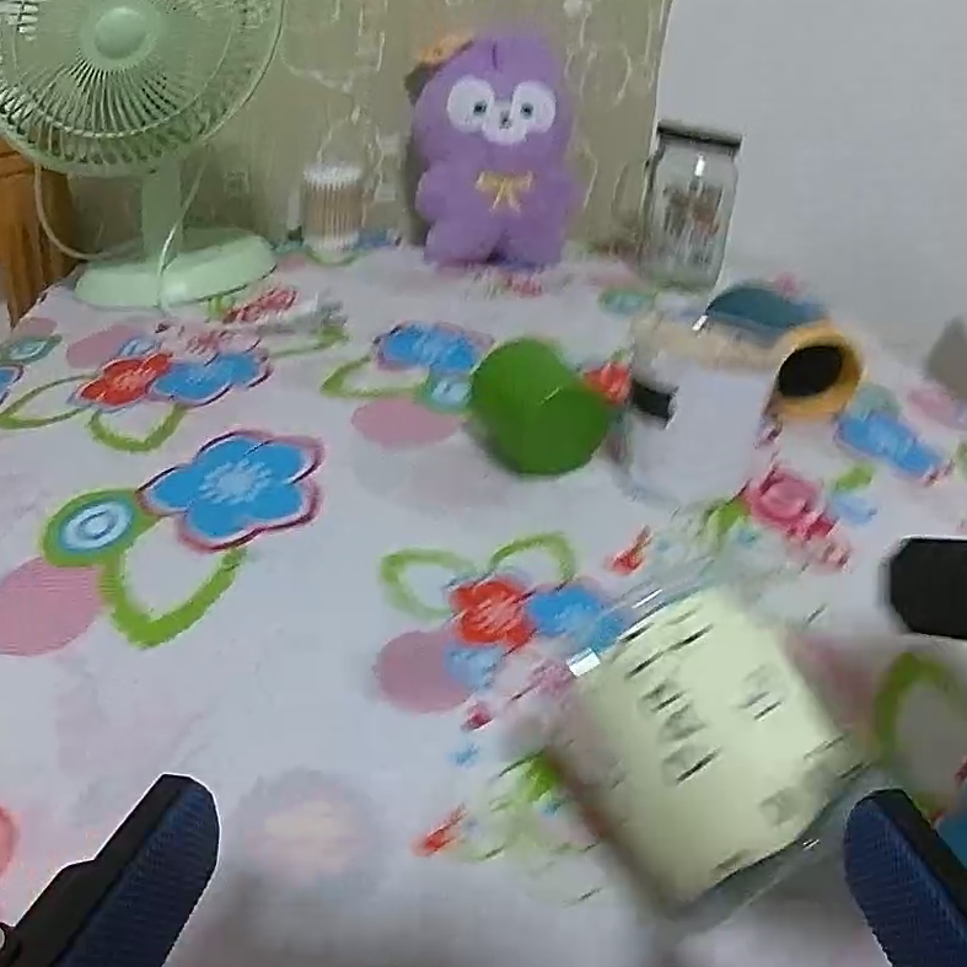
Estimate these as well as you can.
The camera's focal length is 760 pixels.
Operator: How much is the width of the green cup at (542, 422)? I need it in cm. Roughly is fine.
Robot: About 7 cm
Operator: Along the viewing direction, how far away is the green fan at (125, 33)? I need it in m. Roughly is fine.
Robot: About 0.33 m
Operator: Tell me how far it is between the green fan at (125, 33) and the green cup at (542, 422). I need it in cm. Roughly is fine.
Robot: About 37 cm
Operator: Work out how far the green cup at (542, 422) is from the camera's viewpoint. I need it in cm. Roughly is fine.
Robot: About 32 cm
